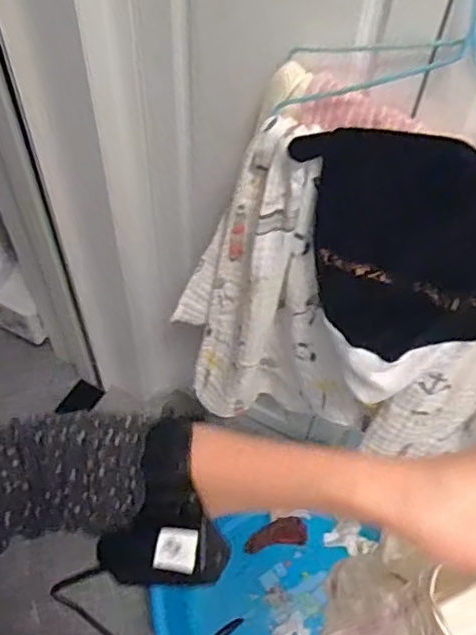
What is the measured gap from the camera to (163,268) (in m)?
1.479

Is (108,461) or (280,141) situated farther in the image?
(280,141)

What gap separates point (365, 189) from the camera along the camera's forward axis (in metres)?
0.704

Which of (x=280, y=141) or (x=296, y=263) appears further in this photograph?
(x=296, y=263)

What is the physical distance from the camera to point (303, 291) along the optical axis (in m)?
0.857

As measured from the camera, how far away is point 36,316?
152.2cm

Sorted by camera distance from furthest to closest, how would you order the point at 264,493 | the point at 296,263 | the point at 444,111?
the point at 296,263, the point at 444,111, the point at 264,493

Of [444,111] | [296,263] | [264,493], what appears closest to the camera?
[264,493]

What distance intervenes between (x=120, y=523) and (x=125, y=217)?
120.7cm

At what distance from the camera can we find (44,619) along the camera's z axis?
1252 millimetres

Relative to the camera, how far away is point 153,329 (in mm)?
1584

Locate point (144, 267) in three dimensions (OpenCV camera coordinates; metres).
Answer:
(-0.228, -0.111, 1.486)

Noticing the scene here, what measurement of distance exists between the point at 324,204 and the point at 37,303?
101.1 cm

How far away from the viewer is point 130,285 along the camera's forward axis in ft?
5.014

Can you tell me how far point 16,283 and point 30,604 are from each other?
756mm

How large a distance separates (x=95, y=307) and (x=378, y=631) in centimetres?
129.1

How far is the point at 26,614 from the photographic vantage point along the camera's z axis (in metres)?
1.248

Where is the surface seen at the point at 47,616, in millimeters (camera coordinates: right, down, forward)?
(-418, 665, 1255)

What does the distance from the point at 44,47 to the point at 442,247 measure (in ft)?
2.466

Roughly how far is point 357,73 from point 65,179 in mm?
811

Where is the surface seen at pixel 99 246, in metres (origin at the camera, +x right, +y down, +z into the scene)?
(-0.334, -0.160, 1.475)

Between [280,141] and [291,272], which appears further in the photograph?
[291,272]

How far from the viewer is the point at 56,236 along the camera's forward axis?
144.5 centimetres
